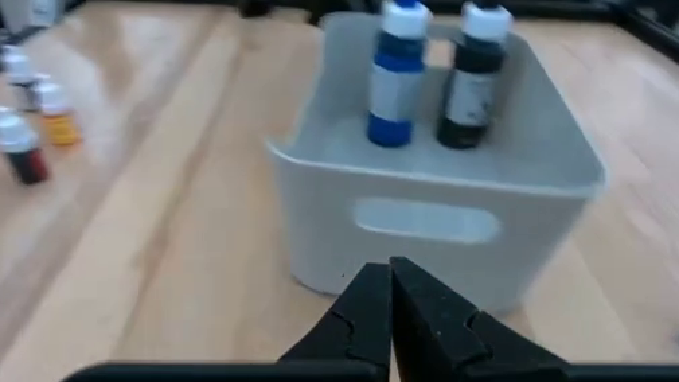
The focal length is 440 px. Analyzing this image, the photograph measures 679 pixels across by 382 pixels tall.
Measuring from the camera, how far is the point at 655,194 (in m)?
0.295

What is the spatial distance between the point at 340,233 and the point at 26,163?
0.698 feet

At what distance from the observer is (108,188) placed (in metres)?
0.275

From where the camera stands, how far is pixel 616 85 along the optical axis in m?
0.440

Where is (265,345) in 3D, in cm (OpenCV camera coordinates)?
(-3.3, 6.9, 19.4)

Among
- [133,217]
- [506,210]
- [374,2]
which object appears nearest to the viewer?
[506,210]

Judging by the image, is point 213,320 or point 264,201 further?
point 264,201

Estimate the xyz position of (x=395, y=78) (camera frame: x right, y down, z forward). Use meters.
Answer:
(0.036, -0.072, 0.282)

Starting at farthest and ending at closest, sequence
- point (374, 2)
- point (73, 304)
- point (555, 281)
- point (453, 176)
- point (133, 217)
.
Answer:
point (374, 2) > point (453, 176) > point (133, 217) > point (555, 281) > point (73, 304)

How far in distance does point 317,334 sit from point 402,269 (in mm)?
33

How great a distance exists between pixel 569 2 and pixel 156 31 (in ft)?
1.829

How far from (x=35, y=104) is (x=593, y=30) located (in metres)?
0.637

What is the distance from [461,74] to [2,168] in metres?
0.309

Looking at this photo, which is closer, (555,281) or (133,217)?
(555,281)

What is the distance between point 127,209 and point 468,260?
0.198 meters

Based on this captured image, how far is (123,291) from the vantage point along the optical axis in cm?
21.4

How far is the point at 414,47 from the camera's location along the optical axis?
27.1 cm

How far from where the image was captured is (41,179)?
0.277m

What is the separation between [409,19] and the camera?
26.1 cm

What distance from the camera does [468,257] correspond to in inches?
7.23

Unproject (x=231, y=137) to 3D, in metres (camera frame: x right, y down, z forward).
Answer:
(-0.080, -0.040, 0.329)

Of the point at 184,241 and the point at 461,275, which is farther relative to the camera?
the point at 184,241

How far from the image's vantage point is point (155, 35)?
0.492 metres
